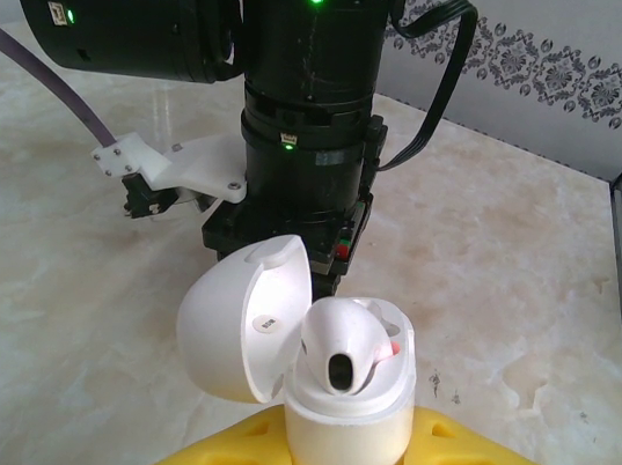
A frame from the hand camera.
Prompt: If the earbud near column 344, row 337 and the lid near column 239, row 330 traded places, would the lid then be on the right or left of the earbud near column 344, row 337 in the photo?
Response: right

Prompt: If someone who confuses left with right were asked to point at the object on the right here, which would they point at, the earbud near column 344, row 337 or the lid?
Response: the lid

